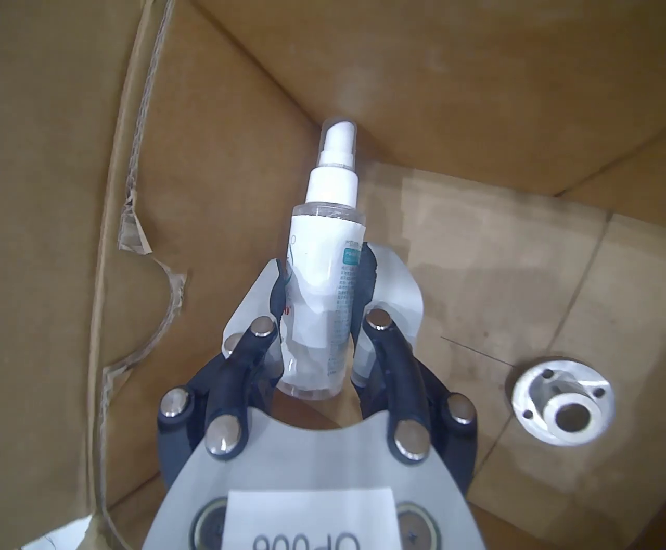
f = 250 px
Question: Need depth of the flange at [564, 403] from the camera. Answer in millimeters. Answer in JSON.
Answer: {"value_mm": 136}

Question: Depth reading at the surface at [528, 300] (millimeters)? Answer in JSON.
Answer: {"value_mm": 154}

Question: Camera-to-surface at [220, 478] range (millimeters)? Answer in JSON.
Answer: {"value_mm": 54}

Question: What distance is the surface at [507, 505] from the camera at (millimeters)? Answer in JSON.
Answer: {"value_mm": 159}

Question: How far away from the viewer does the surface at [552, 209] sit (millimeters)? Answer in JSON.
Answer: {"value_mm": 150}

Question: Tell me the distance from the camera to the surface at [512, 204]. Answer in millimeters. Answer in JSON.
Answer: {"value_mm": 160}

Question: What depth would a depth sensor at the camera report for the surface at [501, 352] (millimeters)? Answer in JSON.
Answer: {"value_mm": 159}

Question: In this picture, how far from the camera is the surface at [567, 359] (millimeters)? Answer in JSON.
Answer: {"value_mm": 145}

